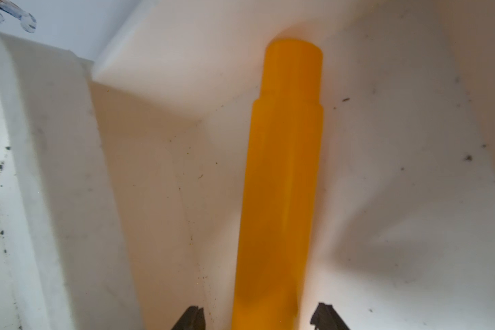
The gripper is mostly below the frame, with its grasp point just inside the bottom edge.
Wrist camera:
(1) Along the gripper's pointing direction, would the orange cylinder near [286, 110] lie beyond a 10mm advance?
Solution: yes
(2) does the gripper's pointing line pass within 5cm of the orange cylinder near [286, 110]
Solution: no
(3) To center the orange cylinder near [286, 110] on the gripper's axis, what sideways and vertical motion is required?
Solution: 10mm right, then 72mm up
